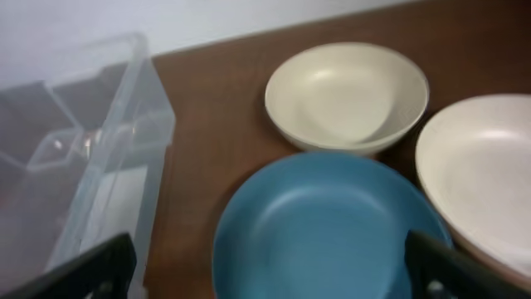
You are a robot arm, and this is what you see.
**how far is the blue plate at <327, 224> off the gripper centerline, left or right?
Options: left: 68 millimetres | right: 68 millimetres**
right: 68 millimetres

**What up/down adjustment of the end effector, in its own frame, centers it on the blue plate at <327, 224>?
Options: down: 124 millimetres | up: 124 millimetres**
down: 124 millimetres

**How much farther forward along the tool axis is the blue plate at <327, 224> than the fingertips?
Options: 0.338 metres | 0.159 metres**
0.159 metres

